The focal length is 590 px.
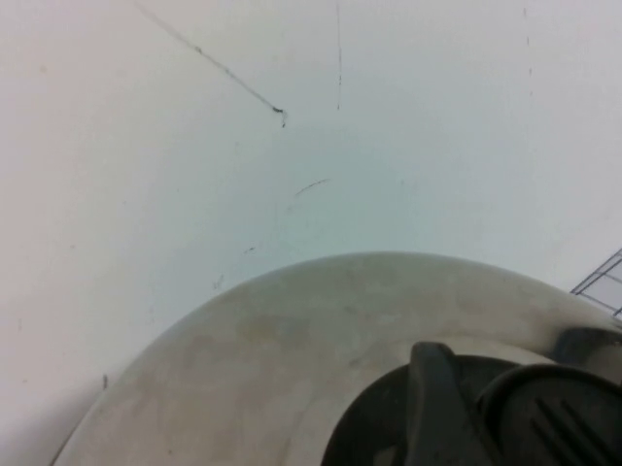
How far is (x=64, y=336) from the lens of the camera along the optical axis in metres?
0.242

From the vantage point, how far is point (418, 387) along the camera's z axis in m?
0.095

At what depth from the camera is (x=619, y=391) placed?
0.113 m

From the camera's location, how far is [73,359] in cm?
24.7

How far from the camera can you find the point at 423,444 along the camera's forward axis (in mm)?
77

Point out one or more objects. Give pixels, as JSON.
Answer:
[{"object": "black knob", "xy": [555, 416]}, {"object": "lid", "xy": [291, 359]}]

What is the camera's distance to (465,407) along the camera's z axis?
0.283 feet

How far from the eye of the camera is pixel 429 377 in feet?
0.314

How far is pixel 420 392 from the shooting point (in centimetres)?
9.1
